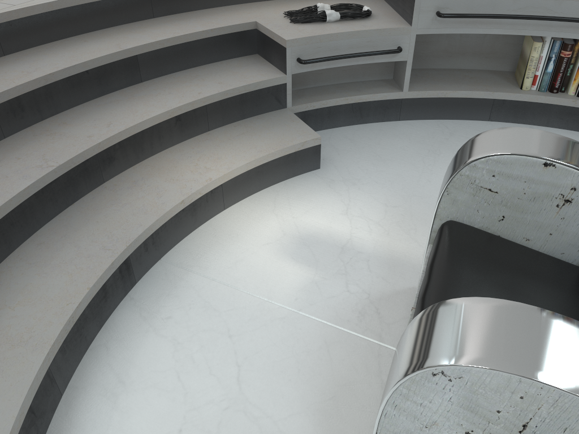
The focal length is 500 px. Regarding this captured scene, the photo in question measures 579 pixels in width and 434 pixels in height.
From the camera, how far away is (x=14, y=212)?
5.40 ft

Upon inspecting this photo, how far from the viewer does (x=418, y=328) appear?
2.92 ft

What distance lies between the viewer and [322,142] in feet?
8.58

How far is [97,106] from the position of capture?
2.18 m

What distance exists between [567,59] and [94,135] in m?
2.32

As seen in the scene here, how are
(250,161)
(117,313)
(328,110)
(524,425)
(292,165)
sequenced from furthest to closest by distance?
(328,110) > (292,165) > (250,161) > (117,313) > (524,425)

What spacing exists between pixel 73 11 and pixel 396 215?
1.77m

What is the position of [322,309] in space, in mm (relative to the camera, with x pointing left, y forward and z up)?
(-109, 1687, -362)

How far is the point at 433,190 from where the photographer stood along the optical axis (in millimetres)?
2256

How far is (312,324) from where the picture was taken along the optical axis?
1634 mm

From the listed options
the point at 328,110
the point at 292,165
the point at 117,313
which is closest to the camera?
the point at 117,313

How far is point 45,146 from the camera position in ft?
6.23

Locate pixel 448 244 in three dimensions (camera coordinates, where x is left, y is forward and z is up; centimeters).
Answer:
(-40, 128, -11)

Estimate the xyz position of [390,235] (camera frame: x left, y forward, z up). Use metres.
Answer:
(-0.41, 2.00, -0.13)

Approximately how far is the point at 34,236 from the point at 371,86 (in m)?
1.85

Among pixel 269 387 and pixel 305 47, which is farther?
pixel 305 47

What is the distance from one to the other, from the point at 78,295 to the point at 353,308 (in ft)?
2.87

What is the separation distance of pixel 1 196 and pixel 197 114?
2.98 feet

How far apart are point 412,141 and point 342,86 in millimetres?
501

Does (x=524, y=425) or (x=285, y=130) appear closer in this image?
(x=524, y=425)

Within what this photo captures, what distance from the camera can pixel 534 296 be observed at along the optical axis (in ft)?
3.89

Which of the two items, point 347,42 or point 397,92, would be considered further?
point 397,92

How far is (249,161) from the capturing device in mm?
2132
